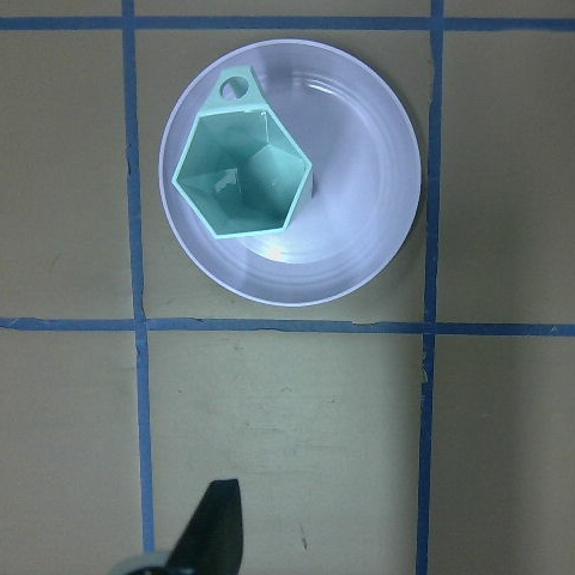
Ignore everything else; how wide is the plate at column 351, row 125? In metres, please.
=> Best guess: 0.205m.
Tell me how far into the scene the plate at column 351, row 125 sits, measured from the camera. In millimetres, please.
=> It's roughly 440mm from the lens.
